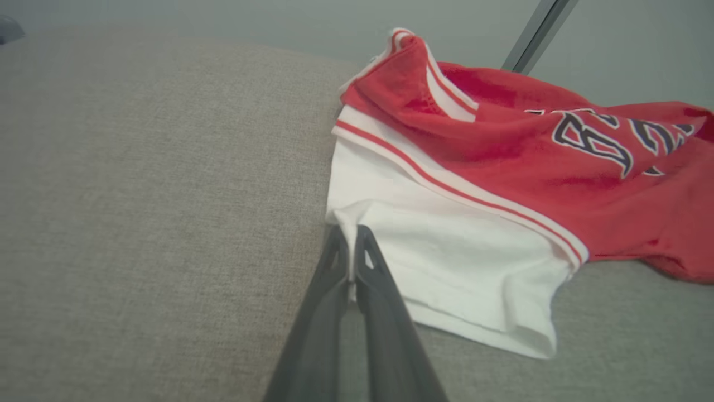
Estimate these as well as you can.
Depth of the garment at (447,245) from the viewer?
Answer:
approximately 13.0 cm
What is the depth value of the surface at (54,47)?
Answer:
approximately 22.0 cm
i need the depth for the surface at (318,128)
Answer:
approximately 18.9 cm
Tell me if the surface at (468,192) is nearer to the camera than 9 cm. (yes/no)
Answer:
no
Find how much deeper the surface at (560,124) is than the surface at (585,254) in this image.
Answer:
approximately 3.6 cm
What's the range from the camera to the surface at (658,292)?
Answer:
approximately 15.3 cm
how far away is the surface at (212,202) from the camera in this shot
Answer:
approximately 13.5 cm
